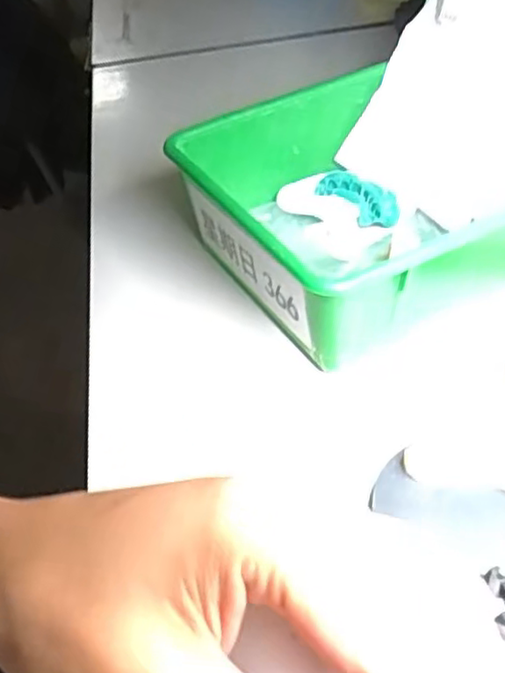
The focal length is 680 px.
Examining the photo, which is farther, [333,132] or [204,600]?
[333,132]

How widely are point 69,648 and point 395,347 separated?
21.1 cm

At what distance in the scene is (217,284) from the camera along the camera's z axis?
37.7 centimetres

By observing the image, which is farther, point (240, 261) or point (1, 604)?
point (240, 261)

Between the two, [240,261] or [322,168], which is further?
[322,168]

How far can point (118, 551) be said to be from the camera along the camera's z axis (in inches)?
6.44

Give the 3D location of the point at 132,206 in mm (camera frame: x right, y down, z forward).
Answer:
(-77, -83, 436)

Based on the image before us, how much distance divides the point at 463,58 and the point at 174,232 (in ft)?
0.634

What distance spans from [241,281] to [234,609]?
8.48 inches

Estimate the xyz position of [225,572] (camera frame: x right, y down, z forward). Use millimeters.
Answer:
(-6, 54, 153)

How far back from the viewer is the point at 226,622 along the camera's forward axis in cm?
15.8

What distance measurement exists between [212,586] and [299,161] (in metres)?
0.286

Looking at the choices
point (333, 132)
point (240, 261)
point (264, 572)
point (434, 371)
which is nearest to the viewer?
point (264, 572)

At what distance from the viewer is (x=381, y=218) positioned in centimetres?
37.7

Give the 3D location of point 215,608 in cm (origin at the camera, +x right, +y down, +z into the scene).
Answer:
(-0.9, 6.3, 15.6)

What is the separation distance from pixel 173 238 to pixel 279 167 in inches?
2.96

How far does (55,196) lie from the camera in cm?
125.4

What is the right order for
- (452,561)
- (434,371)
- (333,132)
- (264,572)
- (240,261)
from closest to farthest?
(264,572)
(452,561)
(434,371)
(240,261)
(333,132)

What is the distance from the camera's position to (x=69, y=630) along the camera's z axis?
15.6 cm

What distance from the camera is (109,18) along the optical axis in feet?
2.389

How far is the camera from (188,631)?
0.511 feet

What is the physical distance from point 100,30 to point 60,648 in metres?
0.719

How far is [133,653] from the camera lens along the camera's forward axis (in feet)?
0.493
